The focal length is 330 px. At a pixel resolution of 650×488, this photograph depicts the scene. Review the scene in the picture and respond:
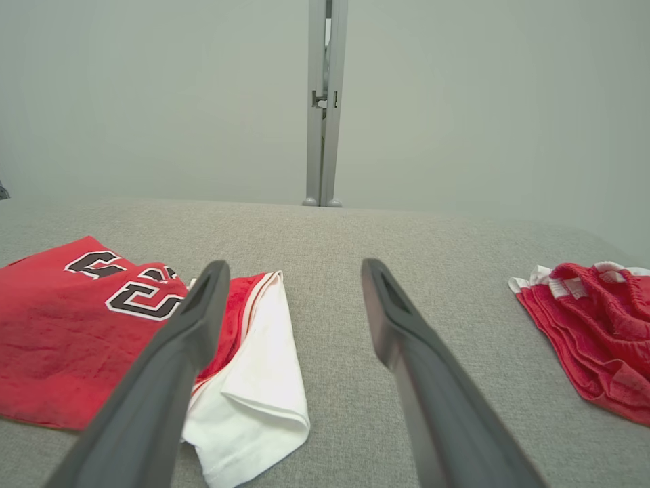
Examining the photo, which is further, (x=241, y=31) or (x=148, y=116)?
(x=148, y=116)

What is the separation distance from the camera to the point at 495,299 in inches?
13.84

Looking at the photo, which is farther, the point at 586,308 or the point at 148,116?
the point at 148,116

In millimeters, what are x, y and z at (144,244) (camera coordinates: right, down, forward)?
(-226, 1, 394)

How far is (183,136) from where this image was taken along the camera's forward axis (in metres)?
0.825

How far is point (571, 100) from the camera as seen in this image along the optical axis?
0.747 metres

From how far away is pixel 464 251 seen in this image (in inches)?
16.96

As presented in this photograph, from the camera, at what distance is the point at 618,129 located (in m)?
0.769

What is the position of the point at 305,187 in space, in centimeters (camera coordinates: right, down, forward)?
(-5.4, -15.0, 88.8)

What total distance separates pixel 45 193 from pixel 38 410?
1002mm

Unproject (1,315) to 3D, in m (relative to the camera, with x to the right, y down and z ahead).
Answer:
(-0.227, 0.051, 0.203)

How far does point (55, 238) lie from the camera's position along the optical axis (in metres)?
0.398

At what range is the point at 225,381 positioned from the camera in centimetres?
21.8

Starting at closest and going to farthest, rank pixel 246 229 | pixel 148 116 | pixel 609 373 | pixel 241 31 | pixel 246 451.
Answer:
1. pixel 246 451
2. pixel 609 373
3. pixel 246 229
4. pixel 241 31
5. pixel 148 116

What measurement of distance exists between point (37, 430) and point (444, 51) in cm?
86.0

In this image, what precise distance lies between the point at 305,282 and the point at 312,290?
13mm

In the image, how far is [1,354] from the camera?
0.205 meters

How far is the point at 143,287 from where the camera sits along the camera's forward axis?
0.742ft

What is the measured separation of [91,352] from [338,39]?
0.737 meters

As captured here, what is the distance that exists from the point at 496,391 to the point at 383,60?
26.91 inches

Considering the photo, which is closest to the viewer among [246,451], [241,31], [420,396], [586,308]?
[420,396]

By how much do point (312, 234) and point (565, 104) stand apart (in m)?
0.668

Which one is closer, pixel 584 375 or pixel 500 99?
pixel 584 375
